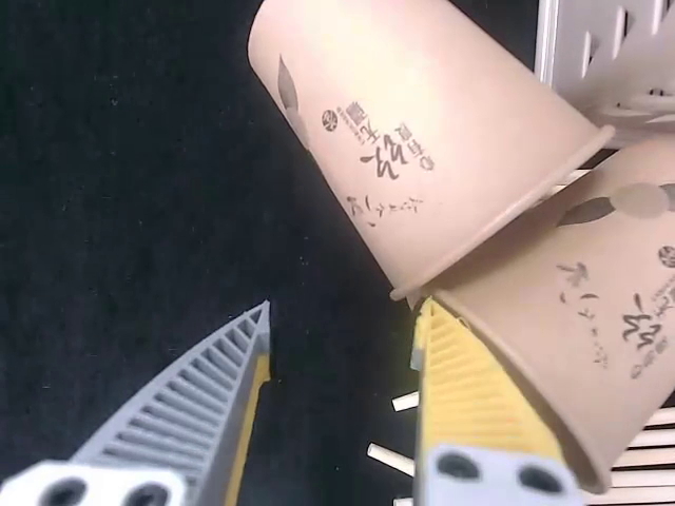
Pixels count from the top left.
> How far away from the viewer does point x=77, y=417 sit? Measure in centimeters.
about 17.7 cm
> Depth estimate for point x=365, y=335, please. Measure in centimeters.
about 18.0 cm
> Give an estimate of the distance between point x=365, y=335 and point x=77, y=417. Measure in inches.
about 4.3 in
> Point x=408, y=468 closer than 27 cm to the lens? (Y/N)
Y
